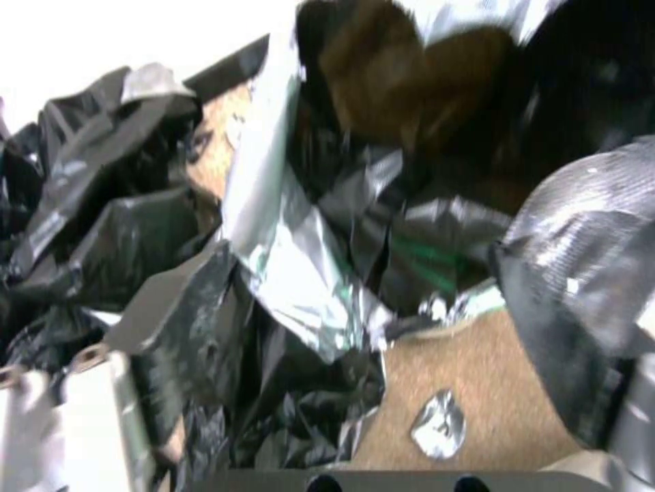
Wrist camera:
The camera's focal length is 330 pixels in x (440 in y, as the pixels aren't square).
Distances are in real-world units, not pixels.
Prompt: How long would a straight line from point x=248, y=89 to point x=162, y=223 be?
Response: 11.6 inches.

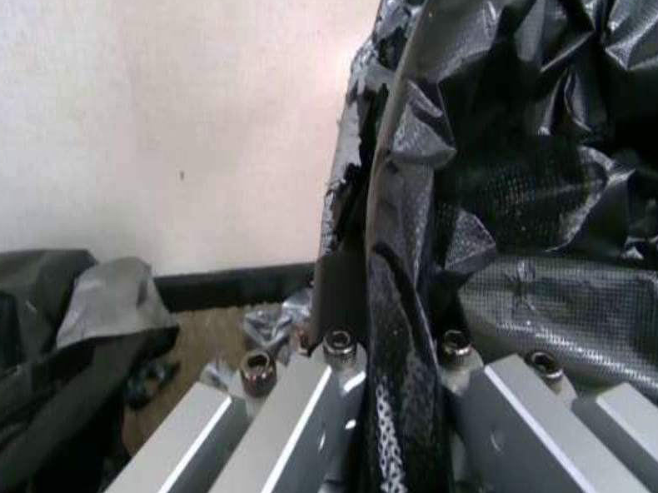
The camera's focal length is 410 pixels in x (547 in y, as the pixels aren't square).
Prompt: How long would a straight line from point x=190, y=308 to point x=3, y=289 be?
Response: 8.0 inches.

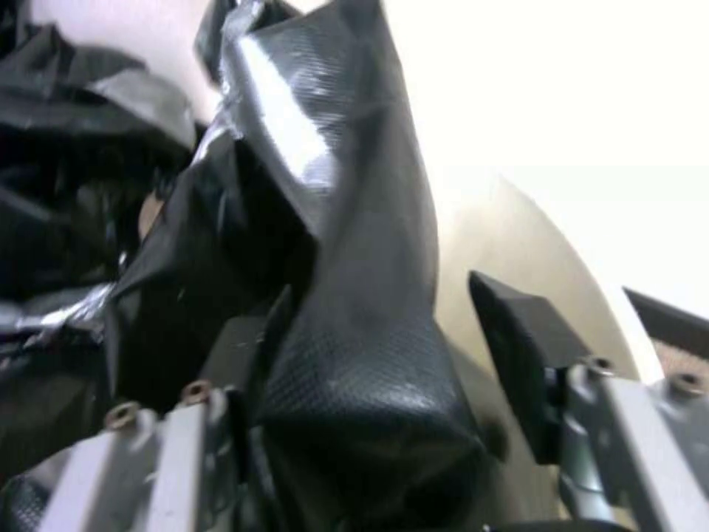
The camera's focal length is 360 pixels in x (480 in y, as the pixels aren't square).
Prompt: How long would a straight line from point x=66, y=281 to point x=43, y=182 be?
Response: 3.2 inches.

